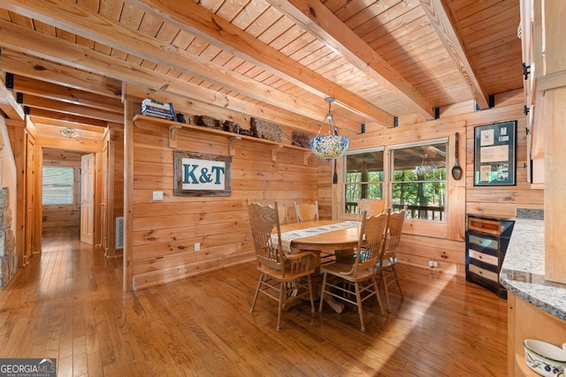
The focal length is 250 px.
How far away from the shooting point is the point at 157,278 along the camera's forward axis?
315cm

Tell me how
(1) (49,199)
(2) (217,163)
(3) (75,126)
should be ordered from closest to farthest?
(2) (217,163)
(3) (75,126)
(1) (49,199)

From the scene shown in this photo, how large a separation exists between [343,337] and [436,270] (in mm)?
2447

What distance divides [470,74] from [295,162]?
3.12m

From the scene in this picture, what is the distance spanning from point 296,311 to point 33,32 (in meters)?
3.32

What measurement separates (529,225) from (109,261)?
5.64 metres

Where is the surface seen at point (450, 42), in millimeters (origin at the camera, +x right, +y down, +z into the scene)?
(1259, -1097, 1847)

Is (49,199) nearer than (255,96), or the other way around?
(255,96)

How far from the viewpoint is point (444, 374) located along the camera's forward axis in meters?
1.61

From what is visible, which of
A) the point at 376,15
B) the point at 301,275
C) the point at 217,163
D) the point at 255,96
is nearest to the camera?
the point at 376,15

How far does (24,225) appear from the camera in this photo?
12.5ft

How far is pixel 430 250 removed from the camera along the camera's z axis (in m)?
3.79

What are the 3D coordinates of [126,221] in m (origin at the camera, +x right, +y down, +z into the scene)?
(-1.89, 0.39, 2.96)

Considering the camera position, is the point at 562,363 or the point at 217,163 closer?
the point at 562,363

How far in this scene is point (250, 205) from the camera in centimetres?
234

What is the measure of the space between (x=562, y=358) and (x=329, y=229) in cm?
213

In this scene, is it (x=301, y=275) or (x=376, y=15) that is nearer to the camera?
(x=376, y=15)

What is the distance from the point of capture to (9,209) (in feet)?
10.4

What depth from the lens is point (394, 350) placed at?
1845mm

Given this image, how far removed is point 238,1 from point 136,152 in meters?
2.17

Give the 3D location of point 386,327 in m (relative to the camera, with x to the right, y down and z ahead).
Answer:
(0.90, 1.22, 2.14)

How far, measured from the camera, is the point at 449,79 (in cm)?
286

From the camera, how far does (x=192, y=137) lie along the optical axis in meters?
3.48
